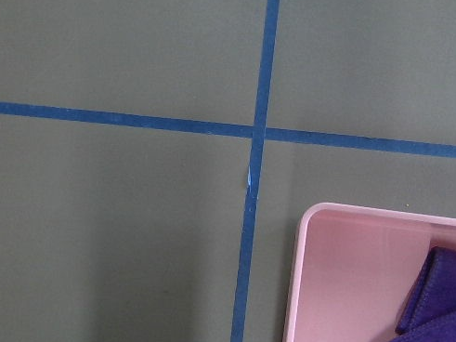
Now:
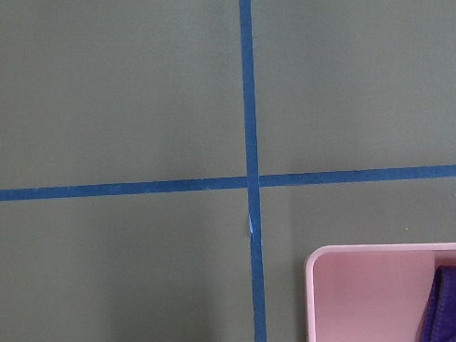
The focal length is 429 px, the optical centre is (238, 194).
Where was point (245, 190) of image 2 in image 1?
[249, 140]
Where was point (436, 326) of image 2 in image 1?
[420, 306]
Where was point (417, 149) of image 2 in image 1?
[433, 124]
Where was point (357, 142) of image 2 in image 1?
[372, 108]
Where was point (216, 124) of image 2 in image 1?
[230, 67]
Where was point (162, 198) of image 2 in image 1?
[162, 135]
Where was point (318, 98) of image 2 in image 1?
[340, 55]
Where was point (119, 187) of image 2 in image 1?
[119, 117]
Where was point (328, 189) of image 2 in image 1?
[334, 152]
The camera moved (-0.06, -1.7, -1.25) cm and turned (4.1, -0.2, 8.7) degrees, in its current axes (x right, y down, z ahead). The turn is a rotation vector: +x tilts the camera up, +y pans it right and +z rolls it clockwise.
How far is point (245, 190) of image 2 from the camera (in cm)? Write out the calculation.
Match in image 1: (249, 140)
Lens distortion: small
Corrected for the turn = (249, 140) rotated by (-4.1, 0.2, -8.7) degrees = (244, 170)
Disparity in y = 170 - 190 = -20 px
Pixels from centre = 170 - 194 = -24 px
Depth = (focal length × move down - pixels from centre × move ahead) / disparity = (429 × (-1.7) - (-24) × (-1.25)) / (-20) = (-729.3 - 30) / (-20) = -759.3 / (-20) = 38.0 cm
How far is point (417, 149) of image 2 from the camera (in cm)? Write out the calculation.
Match in image 1: (433, 124)
Lens distortion: small
Corrected for the turn = (433, 124) rotated by (-4.1, 0.2, -8.7) degrees = (422, 127)
Disparity in y = 127 - 149 = -22 px
Pixels from centre = 127 - 194 = -67 px
Depth = (focal length × move down - pixels from centre × move ahead) / disparity = (429 × (-1.7) - (-67) × (-1.25)) / (-22) = (-729.3 - 83.75) / (-22) = -813.05 / (-22) = 37.0 cm
